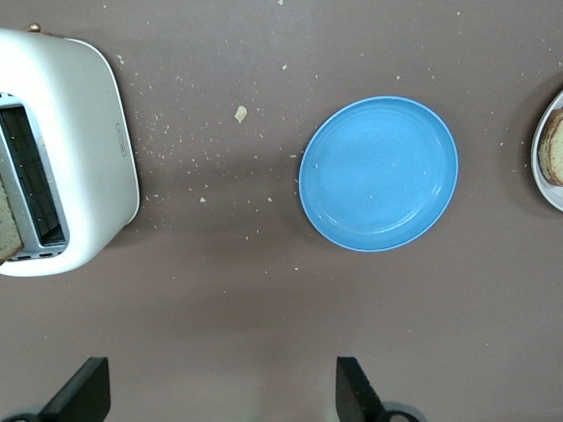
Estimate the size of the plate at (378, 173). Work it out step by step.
Physical size ~ 19.7 cm
Edge pixels: (299, 174), (457, 174)
Size in the image = 457 - 299 = 158 px
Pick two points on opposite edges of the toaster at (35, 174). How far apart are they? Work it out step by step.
Physical size ~ 21.4 cm
Edge pixels: (3, 29), (57, 273)
Size in the image = sqrt((57 - 3)**2 + (273 - 29)**2) = 250 px
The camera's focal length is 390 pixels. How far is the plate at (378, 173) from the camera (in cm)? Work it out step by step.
Depth = focal length * physical size / size in the image = 390 * 19.7 / 158 = 48.6 cm
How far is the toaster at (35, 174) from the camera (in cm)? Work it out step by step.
Depth = focal length * physical size / size in the image = 390 * 21.4 / 250 = 33.4 cm
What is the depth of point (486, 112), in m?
0.473
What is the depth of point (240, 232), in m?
0.529
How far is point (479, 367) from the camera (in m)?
0.606
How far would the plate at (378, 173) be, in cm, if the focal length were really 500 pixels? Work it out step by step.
Depth = focal length * physical size / size in the image = 500 * 19.7 / 158 = 62.3 cm
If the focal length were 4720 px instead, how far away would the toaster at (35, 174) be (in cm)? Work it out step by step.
Depth = focal length * physical size / size in the image = 4720 * 21.4 / 250 = 404.0 cm
